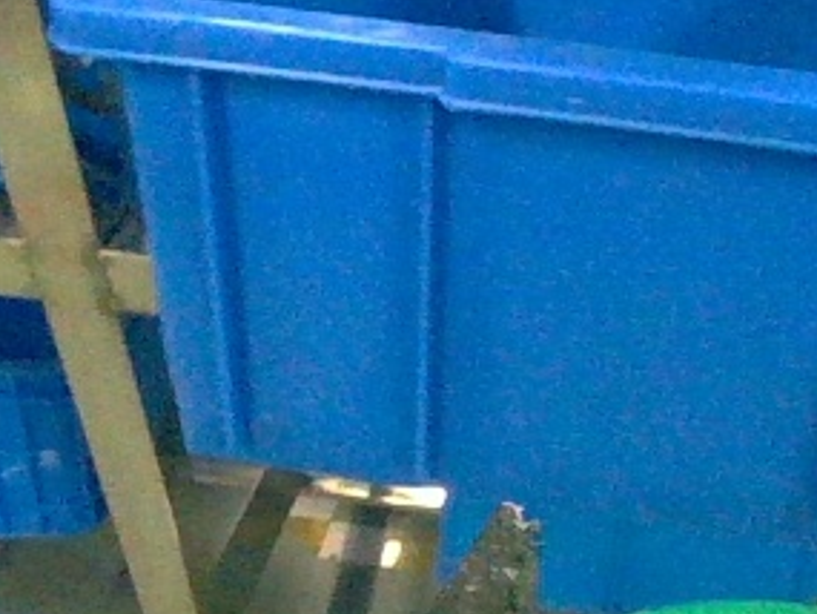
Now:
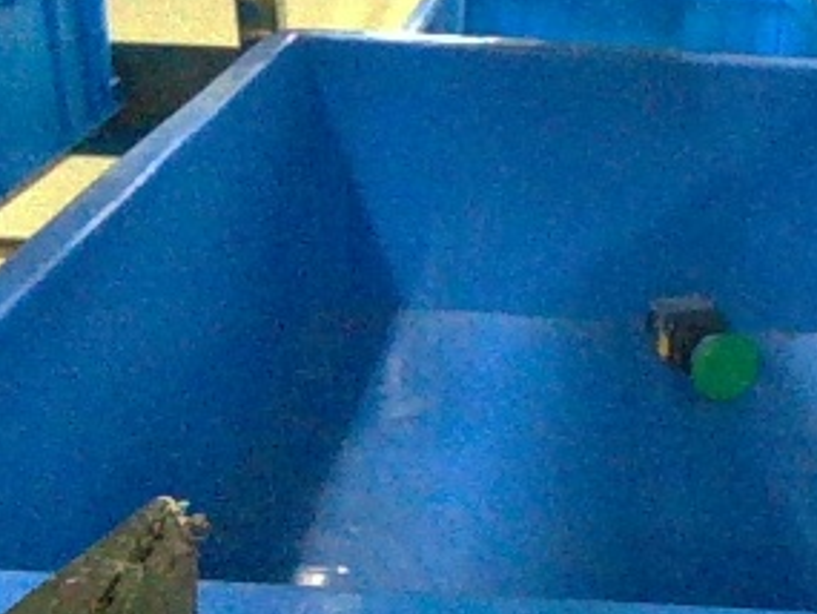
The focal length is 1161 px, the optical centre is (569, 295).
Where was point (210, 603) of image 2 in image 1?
[428, 35]
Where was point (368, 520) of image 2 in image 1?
hidden
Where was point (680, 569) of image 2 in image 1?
hidden
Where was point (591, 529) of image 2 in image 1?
hidden
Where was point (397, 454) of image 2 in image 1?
hidden
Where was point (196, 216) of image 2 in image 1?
out of view
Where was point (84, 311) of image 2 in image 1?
out of view
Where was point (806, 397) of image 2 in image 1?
out of view
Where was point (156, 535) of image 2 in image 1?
on the gripper
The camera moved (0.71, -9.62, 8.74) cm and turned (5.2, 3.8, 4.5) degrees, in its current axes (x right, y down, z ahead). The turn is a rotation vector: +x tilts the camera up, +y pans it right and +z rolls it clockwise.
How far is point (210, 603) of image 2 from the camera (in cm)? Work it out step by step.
Same point in image 1: (428, 35)
Lens distortion: small
With the camera's turn undone = (428, 35) rotated by (-5.2, -3.8, -4.5) degrees = (336, 156)
Parallax in y = 156 - 603 = -447 px
Pixels from centre = 156 - 295 = -139 px
Depth = (focal length * move down - pixels from centre * move ahead) / parallax = (1161 * (-9.62) - (-139) * 8.74) / (-447) = (-11168.82 - (-1214.86)) / (-447) = -9953.96 / (-447) = 22.3 cm
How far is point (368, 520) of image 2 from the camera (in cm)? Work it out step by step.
Same point in image 1: hidden, so can't triangulate
Depth ≈ 53.7 cm
